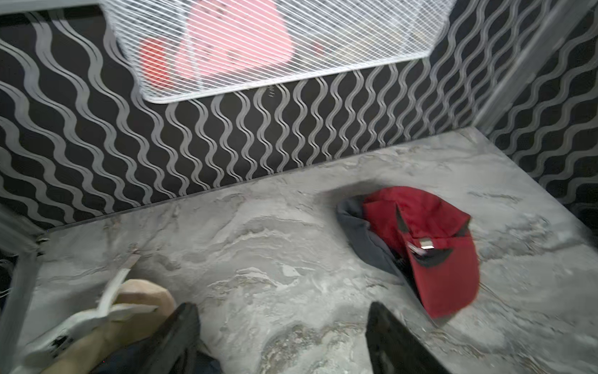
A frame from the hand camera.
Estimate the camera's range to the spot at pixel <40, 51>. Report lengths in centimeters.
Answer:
Its depth is about 29.5 centimeters.
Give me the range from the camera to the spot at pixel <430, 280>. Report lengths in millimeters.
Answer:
437 millimeters.
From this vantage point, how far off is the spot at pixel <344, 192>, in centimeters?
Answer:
Roughly 57.4 centimeters from the viewpoint.
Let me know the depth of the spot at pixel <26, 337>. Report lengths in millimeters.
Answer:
The depth is 373 millimeters.
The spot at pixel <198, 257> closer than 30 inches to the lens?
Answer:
Yes.
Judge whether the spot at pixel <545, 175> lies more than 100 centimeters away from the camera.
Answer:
No.
